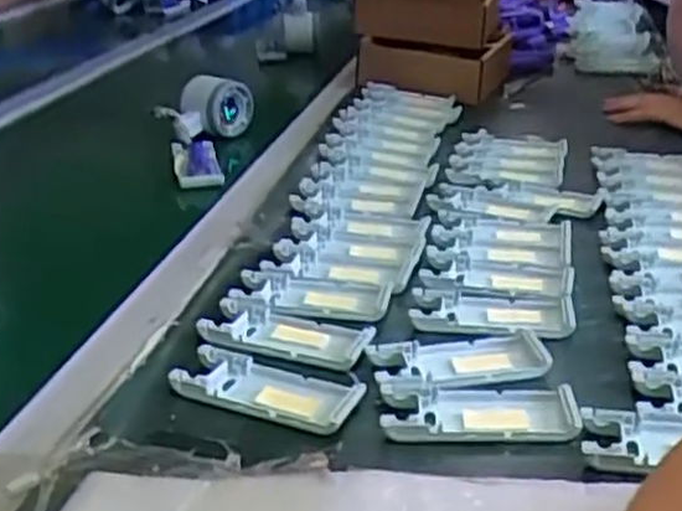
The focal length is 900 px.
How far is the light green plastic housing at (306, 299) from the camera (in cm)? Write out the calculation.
Edge pixels: (242, 281), (390, 298)
Actual size ≈ 10.1 cm
Size in the image = √((390 − 242)² + (298 − 281)²) = 149 px
Distance = focal length × actual size ÷ size in the image = 900 × 10.1 ÷ 149 = 61.0 cm
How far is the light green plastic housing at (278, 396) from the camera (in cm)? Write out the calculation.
Edge pixels: (173, 369), (351, 413)
Actual size ≈ 10.3 cm
Size in the image = √((351 − 173)² + (413 − 369)²) = 183 px
Distance = focal length × actual size ÷ size in the image = 900 × 10.3 ÷ 183 = 50.7 cm
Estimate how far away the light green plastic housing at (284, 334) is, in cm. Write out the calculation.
Edge pixels: (197, 321), (362, 353)
Actual size ≈ 10.5 cm
Size in the image = √((362 − 197)² + (353 − 321)²) = 168 px
Distance = focal length × actual size ÷ size in the image = 900 × 10.5 ÷ 168 = 56.2 cm
